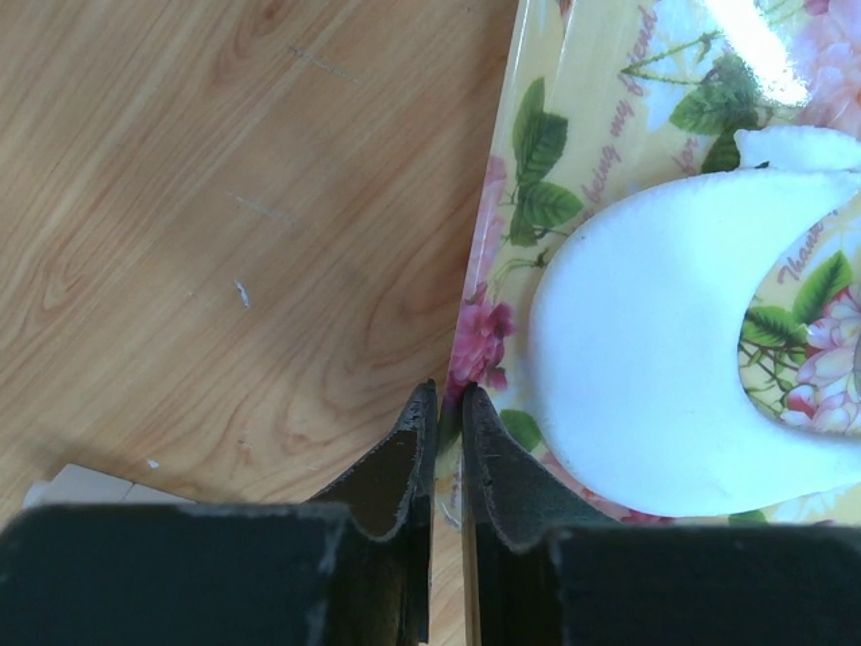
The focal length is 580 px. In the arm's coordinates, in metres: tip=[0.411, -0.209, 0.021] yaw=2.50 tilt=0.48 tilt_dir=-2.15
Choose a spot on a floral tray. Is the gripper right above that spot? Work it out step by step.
Floral tray: at (642, 77)
Spot straight below the gripper: (452, 382)
Offset right in the image ≈ 0.038 m
Offset up in the image ≈ 0.076 m
Image right, in the arm's axes = (cos(yaw), sin(yaw)) = (cos(2.50), sin(2.50)) = (-0.801, 0.598)
Image up, in the arm's axes = (-sin(yaw), cos(yaw)) = (-0.598, -0.801)
Move = offset right × image right + offset up × image up = 0.038 × (-0.801, 0.598) + 0.076 × (-0.598, -0.801) = (-0.076, -0.038) m
New position = tip + move = (0.411, -0.209) + (-0.076, -0.038) = (0.335, -0.247) m
Length of the move = √((-0.076)² + (-0.038)²) = 0.085 m
Lined up (within 0.02 m)? 0.085 ≥ 0.02, so no
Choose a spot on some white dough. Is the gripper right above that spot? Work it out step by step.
White dough: at (658, 434)
Spot straight below the gripper: (452, 382)
Offset right in the image ≈ 0.053 m
Offset up in the image ≈ -0.006 m
Image right, in the arm's axes = (cos(yaw), sin(yaw)) = (cos(2.50), sin(2.50)) = (-0.801, 0.598)
Image up, in the arm's axes = (-sin(yaw), cos(yaw)) = (-0.598, -0.801)
Move = offset right × image right + offset up × image up = 0.053 × (-0.801, 0.598) + (-0.006) × (-0.598, -0.801) = (-0.039, 0.036) m
New position = tip + move = (0.411, -0.209) + (-0.039, 0.036) = (0.372, -0.173) m
Length of the move = √((-0.039)² + 0.036²) = 0.053 m
Lined up (within 0.02 m)? 0.053 ≥ 0.02, so no
